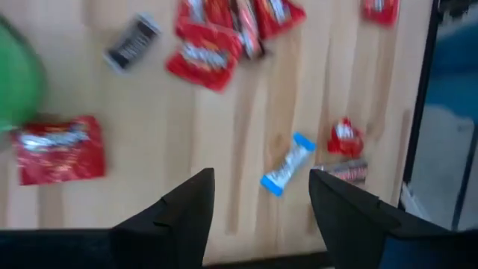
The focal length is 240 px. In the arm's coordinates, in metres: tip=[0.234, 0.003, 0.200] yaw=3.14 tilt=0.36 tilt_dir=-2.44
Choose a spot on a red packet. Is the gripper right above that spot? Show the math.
Red packet: pixel (60, 152)
Going straight down, the gripper lands at: (204, 133)
Offset right in the picture ≈ -0.157 m
Offset up in the picture ≈ -0.013 m
Picture right, in the arm's axes = (cos(yaw), sin(yaw)) = (cos(3.14), sin(3.14)) = (-1.000, 0.002)
Picture up, in the arm's axes = (-sin(yaw), cos(yaw)) = (-0.002, -1.000)
Move = offset right * picture right + offset up * picture up = -0.157 * (-1.000, 0.002) + (-0.013) * (-0.002, -1.000) = (0.157, 0.013) m
New position = tip + move = (0.234, 0.003) + (0.157, 0.013) = (0.391, 0.016) m
Length of the move = sqrt(0.157^2 + 0.013^2) = 0.158 m
Lined up (within 0.02 m)? 0.158 >= 0.02, so no
